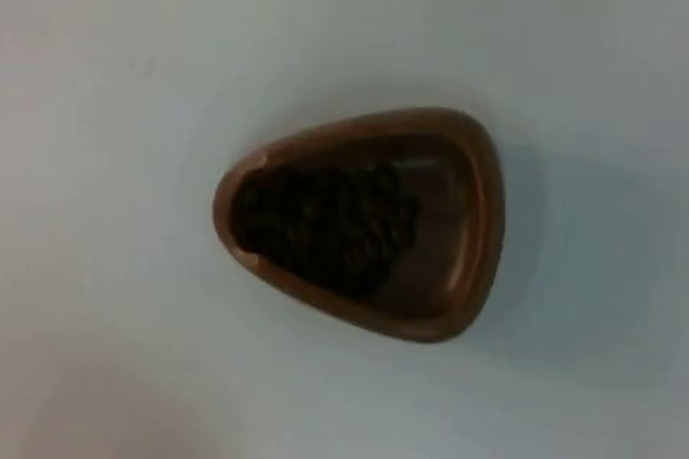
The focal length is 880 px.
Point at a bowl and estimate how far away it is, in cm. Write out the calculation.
Location: (433, 294)
Opposite edges: (214, 225), (502, 225)
Size in pixels = 502 - 214 = 288 px
Real size: about 9.5 cm
Depth = focal length * real size / size in pixels = 880 * 9.5 / 288 = 29.0 cm
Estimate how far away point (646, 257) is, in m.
0.305
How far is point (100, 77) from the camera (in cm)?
30.7
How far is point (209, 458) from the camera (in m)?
0.310
